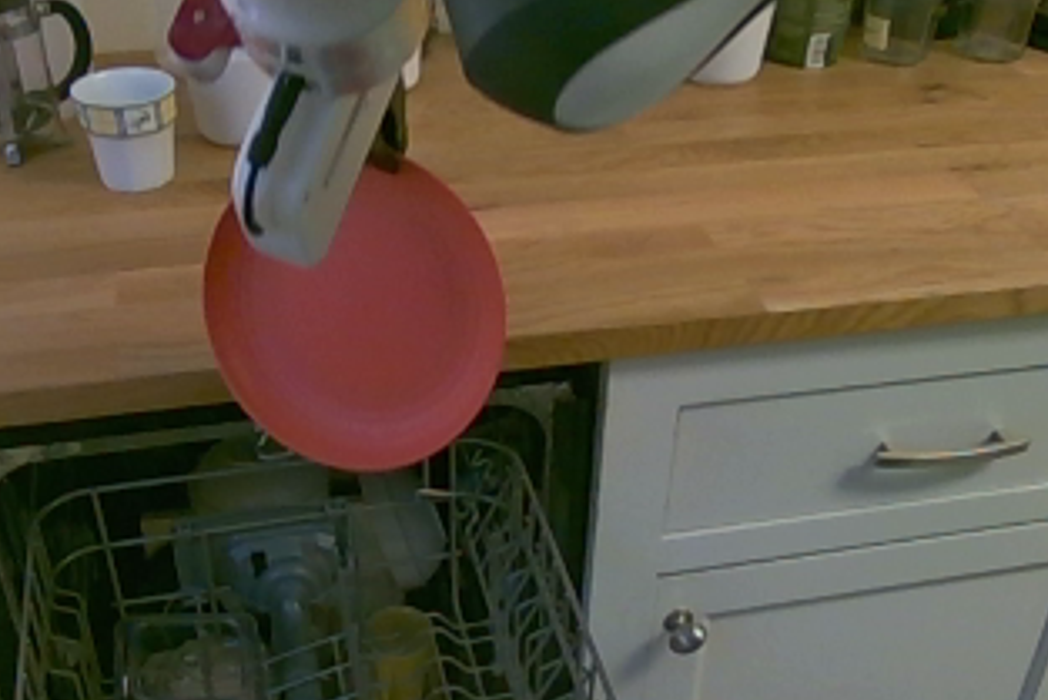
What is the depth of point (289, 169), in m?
0.591
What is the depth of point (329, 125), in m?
0.598
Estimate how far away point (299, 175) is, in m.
0.591
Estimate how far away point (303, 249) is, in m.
0.633
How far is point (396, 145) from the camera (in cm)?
73.5
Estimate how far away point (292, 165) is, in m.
0.591
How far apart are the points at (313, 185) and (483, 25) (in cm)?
17.1
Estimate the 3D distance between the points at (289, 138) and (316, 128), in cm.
1.3
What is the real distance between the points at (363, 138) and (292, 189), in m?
0.075
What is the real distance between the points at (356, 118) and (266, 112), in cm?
6.3
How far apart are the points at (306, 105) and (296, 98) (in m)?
0.013
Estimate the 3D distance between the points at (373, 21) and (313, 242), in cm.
12.4
